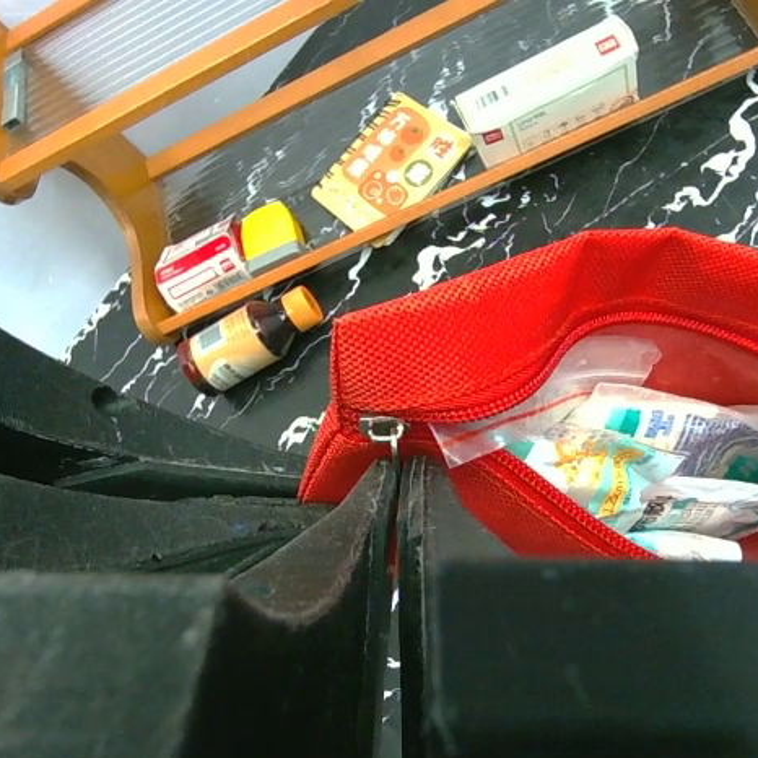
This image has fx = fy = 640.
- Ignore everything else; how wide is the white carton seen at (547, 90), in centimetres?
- It measures about 5.0 cm.
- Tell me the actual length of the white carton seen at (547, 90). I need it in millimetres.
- It's about 110 mm long.
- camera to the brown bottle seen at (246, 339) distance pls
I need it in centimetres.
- Close to 43.0 cm.
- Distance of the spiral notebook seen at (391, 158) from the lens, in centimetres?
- Roughly 47.2 cm from the viewpoint.
